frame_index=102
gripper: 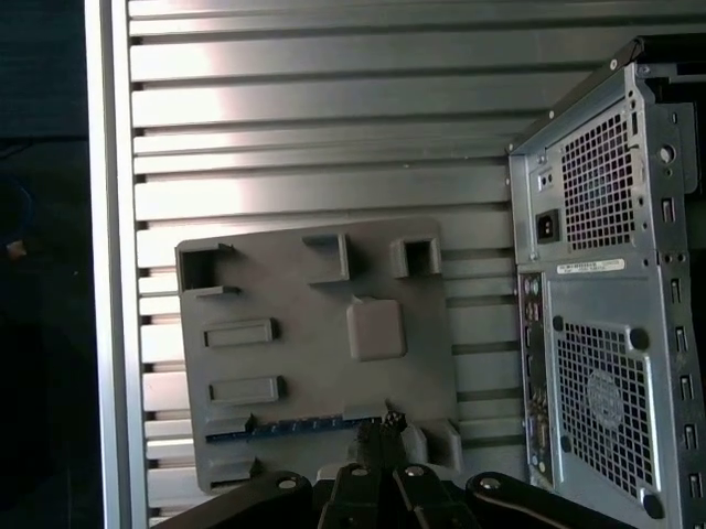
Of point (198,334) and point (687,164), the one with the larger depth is point (198,334).
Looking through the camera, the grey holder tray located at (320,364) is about 36 centimeters away.
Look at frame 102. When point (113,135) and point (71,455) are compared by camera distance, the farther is point (71,455).
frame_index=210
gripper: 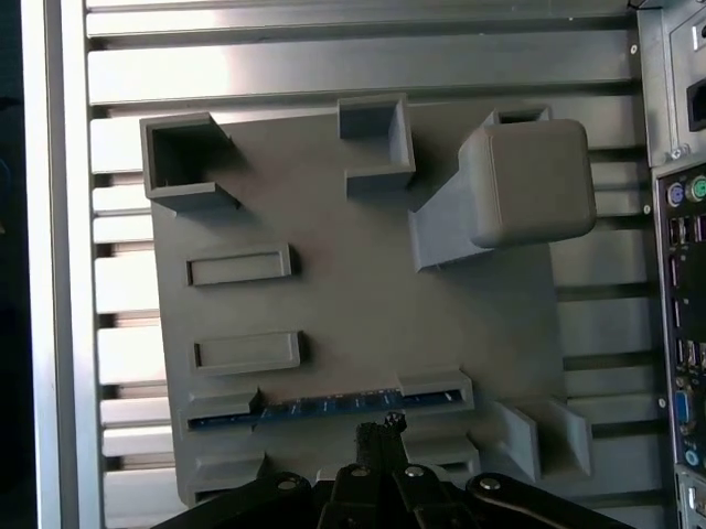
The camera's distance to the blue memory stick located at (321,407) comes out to 22 centimeters.
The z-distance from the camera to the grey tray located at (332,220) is 24 centimeters.
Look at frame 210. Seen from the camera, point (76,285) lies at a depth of 24 centimeters.
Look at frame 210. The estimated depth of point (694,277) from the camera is 21 centimeters.
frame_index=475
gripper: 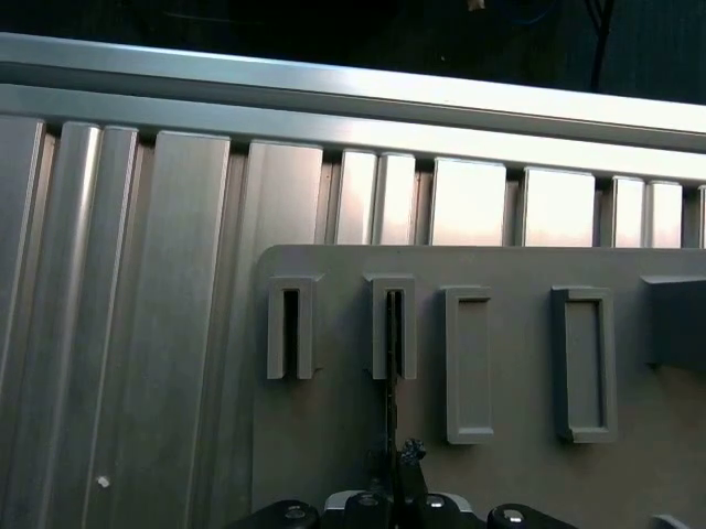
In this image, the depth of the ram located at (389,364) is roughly 15 centimeters.
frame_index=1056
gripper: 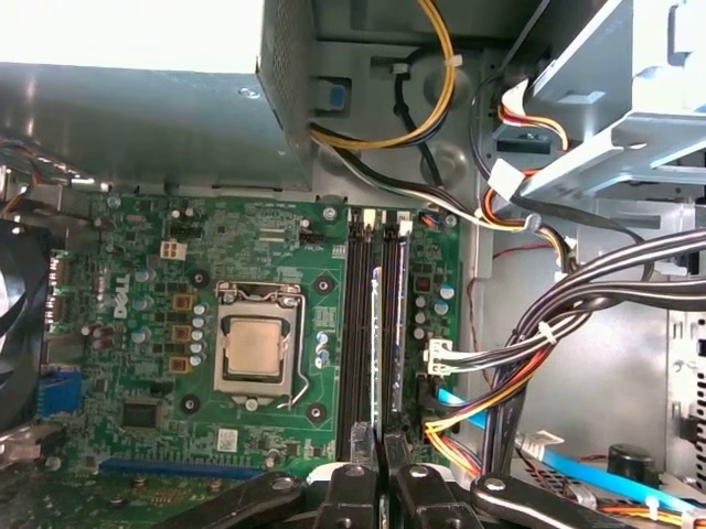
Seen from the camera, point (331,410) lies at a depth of 26 centimeters.
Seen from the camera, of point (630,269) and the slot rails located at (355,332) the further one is the slot rails located at (355,332).
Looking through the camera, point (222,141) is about 19 centimeters away.
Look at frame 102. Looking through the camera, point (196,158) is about 37 centimeters away.
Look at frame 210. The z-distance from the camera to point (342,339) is 24 centimeters.
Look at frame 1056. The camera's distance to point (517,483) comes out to 10 centimeters.
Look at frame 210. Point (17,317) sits 103 centimeters from the camera.
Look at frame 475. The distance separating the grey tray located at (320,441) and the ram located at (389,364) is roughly 5 centimeters.
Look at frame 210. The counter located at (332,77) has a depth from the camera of 25 centimeters.
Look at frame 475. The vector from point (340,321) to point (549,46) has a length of 114 centimeters.
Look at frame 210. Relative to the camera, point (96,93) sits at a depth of 25 centimeters.
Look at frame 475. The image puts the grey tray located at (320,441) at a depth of 17 centimeters.
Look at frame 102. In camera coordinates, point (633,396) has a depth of 22 centimeters.
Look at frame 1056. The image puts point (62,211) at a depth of 24 centimeters.
